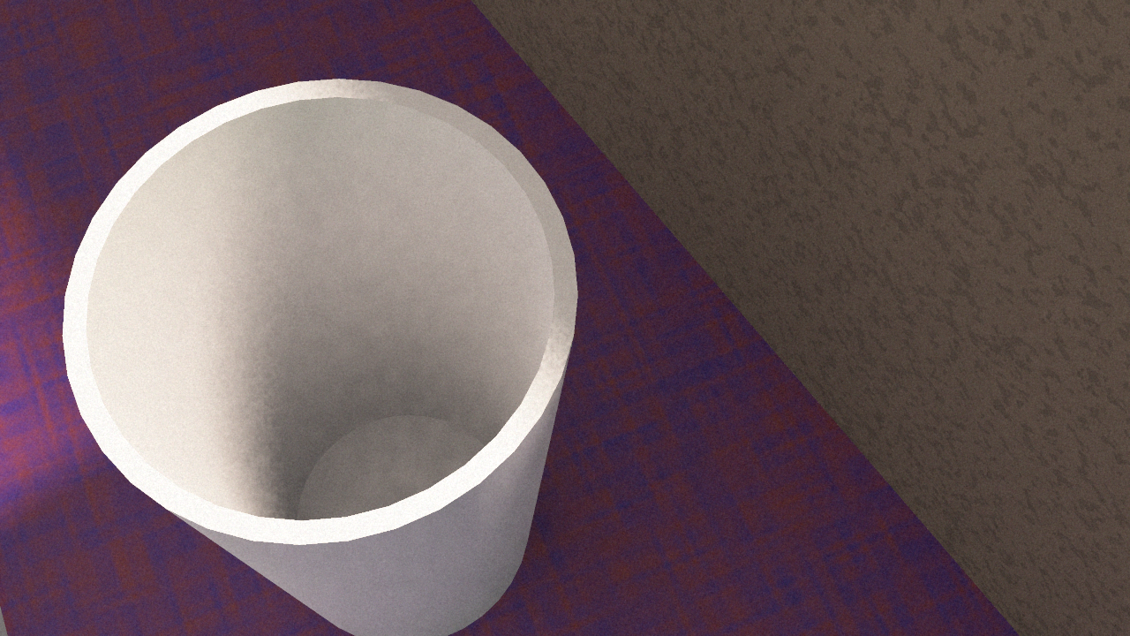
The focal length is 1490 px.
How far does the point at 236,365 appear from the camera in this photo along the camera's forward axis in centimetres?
24.1

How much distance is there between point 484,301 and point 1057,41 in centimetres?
10.2

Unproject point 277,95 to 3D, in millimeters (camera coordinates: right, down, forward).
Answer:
(-40, -31, 205)

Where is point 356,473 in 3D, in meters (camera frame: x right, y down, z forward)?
(-0.040, 0.029, 0.282)

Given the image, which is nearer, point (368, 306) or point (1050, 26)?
point (1050, 26)

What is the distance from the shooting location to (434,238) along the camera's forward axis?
230mm

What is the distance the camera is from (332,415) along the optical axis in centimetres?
27.7

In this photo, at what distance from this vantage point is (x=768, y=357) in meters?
0.295

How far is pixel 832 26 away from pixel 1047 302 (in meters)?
0.047

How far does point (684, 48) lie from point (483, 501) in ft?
0.315

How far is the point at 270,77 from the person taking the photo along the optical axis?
32.5cm

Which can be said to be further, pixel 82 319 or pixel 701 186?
pixel 701 186

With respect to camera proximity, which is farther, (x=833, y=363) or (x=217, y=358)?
(x=833, y=363)

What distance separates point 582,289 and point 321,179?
0.302 ft

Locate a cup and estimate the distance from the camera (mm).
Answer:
(333, 345), 259 mm

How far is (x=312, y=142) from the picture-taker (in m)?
0.212

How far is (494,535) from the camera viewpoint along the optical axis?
0.715 ft

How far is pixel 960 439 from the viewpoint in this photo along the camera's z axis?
24.5cm
